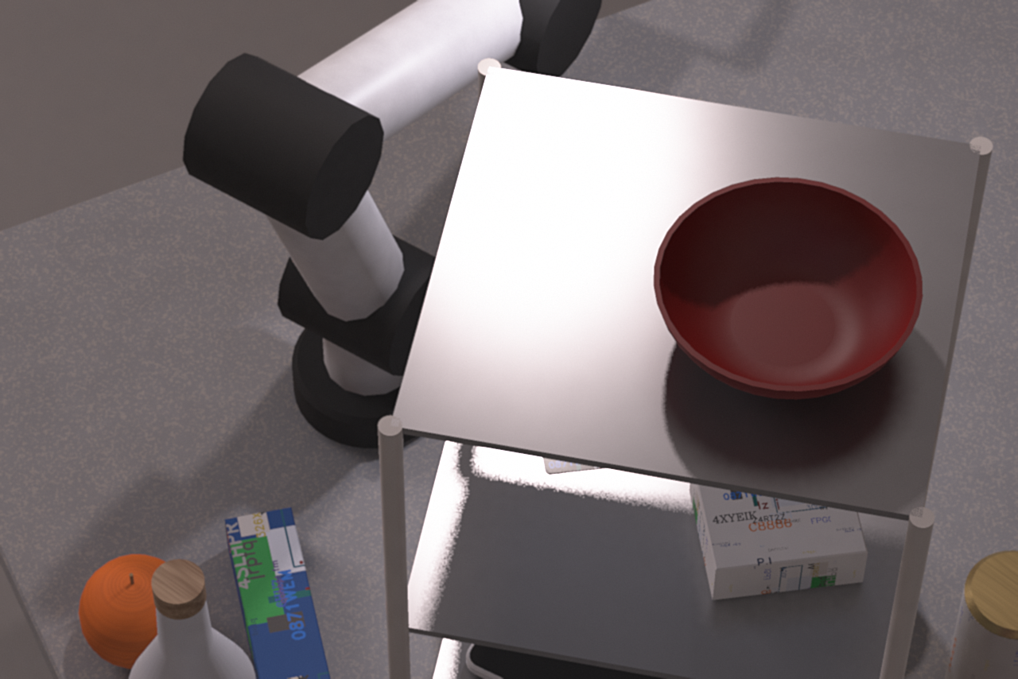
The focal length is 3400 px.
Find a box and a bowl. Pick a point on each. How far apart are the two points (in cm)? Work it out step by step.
Box: at (775, 543), depth: about 181.5 cm
Bowl: at (787, 287), depth: about 171.7 cm
Difference in the image plane: about 13.5 cm
Depth difference = 181.5 - 171.7 = 9.8 cm
Total distance = sqrt(difference in the image plane^2 + depth difference^2) = sqrt(13.5^2 + 9.8^2) = 16.7 cm
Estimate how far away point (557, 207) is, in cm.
175.2
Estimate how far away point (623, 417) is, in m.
1.67
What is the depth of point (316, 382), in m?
2.33
